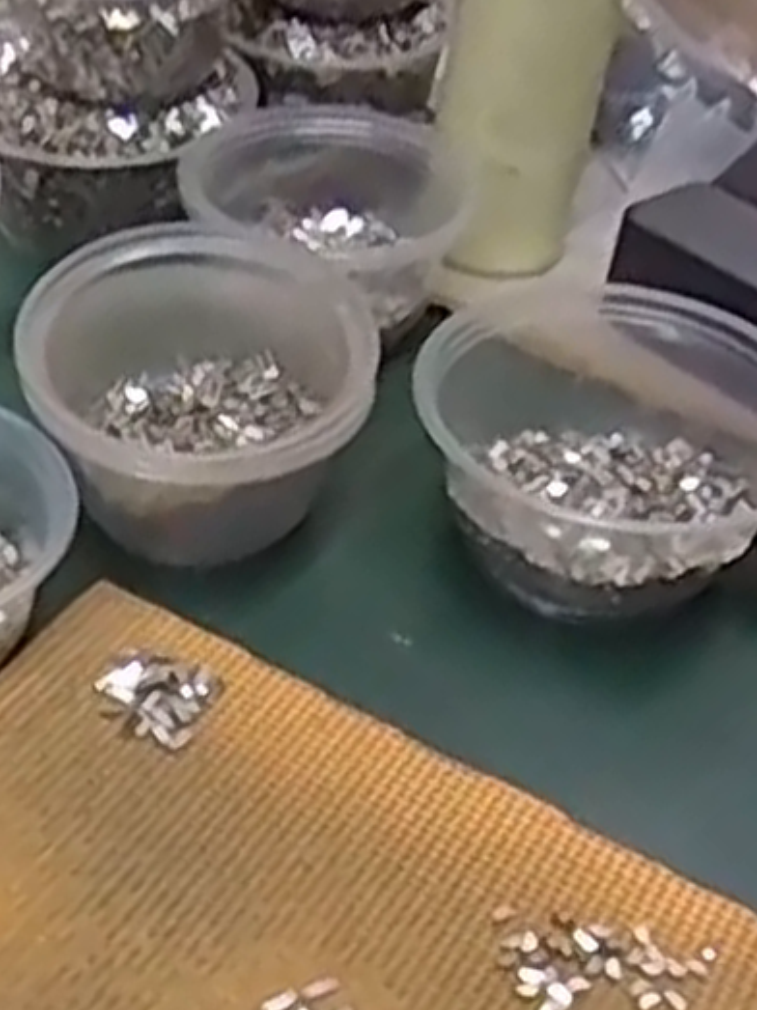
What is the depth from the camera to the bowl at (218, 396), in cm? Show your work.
Edge pixels: (15, 371), (378, 371)
Physical span parallel to the image plane: about 12.4 cm
Span in the image = 378 - 15 = 363 px
Focal length: about 1490 px
Distance from the camera = focal length * physical span / span in the image = 1490 * 12.4 / 363 = 50.9 cm
